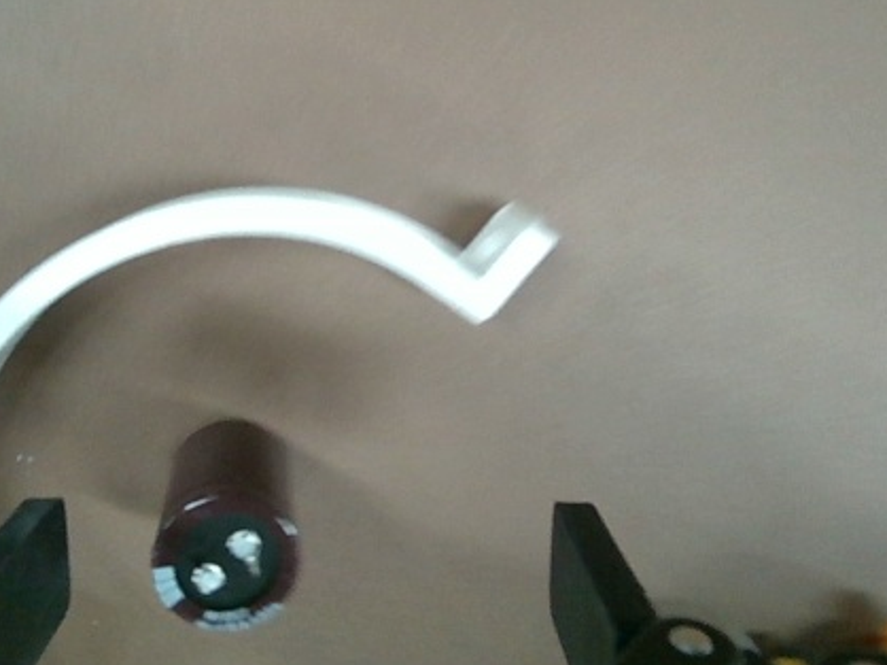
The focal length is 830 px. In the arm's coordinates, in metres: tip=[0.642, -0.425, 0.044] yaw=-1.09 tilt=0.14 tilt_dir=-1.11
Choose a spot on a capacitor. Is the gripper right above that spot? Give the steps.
Capacitor: pixel (223, 534)
Where the gripper would land: (309, 547)
Offset right in the picture ≈ -0.016 m
Offset up in the picture ≈ 0.005 m
Picture right, in the arm's axes = (cos(yaw), sin(yaw)) = (cos(-1.09), sin(-1.09)) = (0.462, -0.887)
Picture up, in the arm's axes = (-sin(yaw), cos(yaw)) = (0.887, 0.462)
Move = offset right × picture right + offset up × picture up = -0.016 × (0.462, -0.887) + 0.005 × (0.887, 0.462) = (-0.003, 0.017) m
Target = tip + move = (0.642, -0.425) + (-0.003, 0.017) = (0.639, -0.408) m
Distance to move = √((-0.003)² + 0.017²) = 0.017 m
Lined up (within 0.02 m)? 0.017 < 0.02, so yes
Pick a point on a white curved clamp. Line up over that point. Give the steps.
White curved clamp: pixel (206, 232)
Where the gripper would land: (309, 547)
Offset right in the picture ≈ -0.018 m
Offset up in the picture ≈ 0.062 m
Picture right, in the arm's axes = (cos(yaw), sin(yaw)) = (cos(-1.09), sin(-1.09)) = (0.462, -0.887)
Picture up, in the arm's axes = (-sin(yaw), cos(yaw)) = (0.887, 0.462)
Move = offset right × picture right + offset up × picture up = -0.018 × (0.462, -0.887) + 0.062 × (0.887, 0.462) = (0.047, 0.045) m
Target = tip + move = (0.642, -0.425) + (0.047, 0.045) = (0.689, -0.380) m
Distance to move = √(0.047² + 0.045²) = 0.065 m
Lined up already (within 0.02 m)? 0.065 ≥ 0.02, so no
